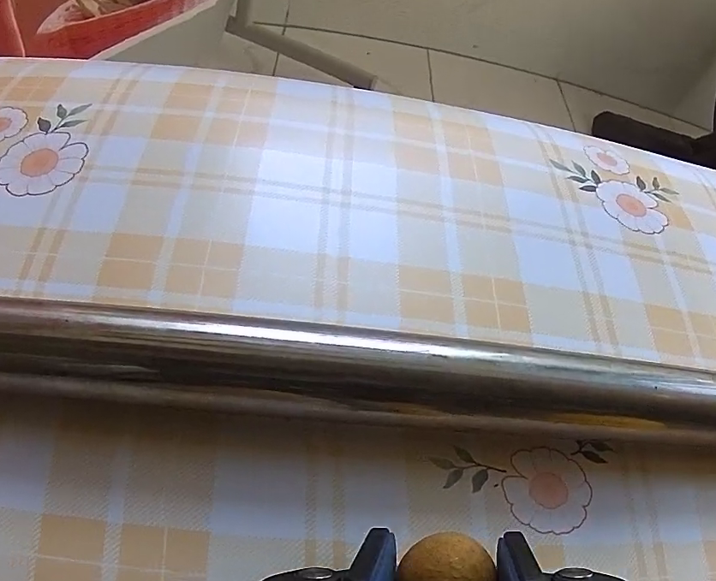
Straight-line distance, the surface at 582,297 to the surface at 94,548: 200 millimeters.
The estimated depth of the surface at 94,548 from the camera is 154 millimeters.
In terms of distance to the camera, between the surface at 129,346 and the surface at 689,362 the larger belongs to the surface at 689,362.
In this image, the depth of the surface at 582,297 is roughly 247 millimeters.
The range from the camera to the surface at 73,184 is 235 millimeters.
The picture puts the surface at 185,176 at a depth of 248 millimeters.
